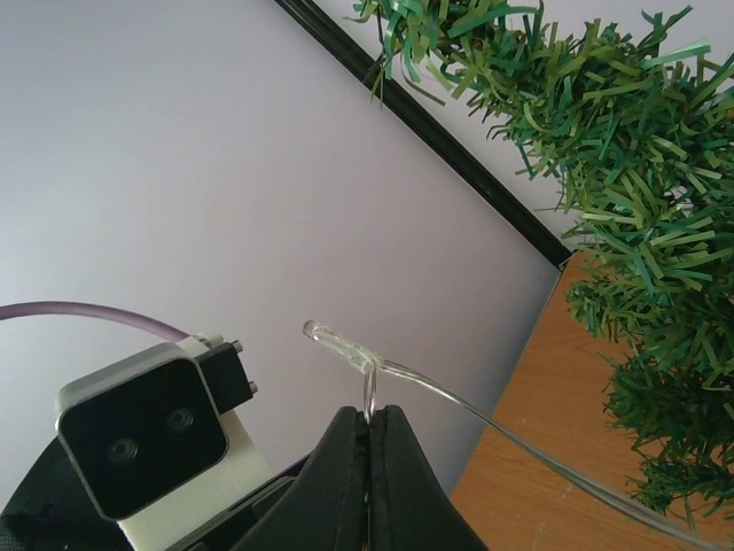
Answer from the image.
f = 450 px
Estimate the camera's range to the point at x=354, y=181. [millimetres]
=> approx. 728 mm
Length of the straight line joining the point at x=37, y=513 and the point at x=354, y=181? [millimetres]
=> approx. 611 mm
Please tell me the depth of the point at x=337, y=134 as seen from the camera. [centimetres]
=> approx. 72.4 cm
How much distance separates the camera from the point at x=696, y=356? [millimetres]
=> approx. 141 mm
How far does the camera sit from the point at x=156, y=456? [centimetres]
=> approx. 14.1 cm
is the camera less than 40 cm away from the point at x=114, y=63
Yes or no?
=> no
